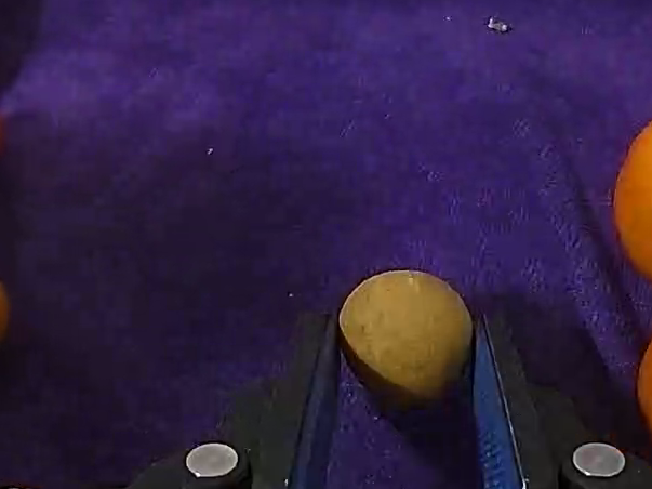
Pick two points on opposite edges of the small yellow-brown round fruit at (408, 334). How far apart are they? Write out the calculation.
Physical size ≈ 2.4 cm
Endpoints: (387, 271), (430, 400)
Size in the image = √((430 - 387)² + (400 - 271)²) = 136 px
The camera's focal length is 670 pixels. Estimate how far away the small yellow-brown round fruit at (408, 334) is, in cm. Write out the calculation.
Depth = focal length × physical size / size in the image = 670 × 2.4 / 136 = 11.8 cm
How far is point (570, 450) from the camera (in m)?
0.08
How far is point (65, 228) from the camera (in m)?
0.17
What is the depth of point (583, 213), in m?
0.15
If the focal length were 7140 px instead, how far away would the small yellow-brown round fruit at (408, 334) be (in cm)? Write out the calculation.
Depth = focal length × physical size / size in the image = 7140 × 2.4 / 136 = 126.0 cm
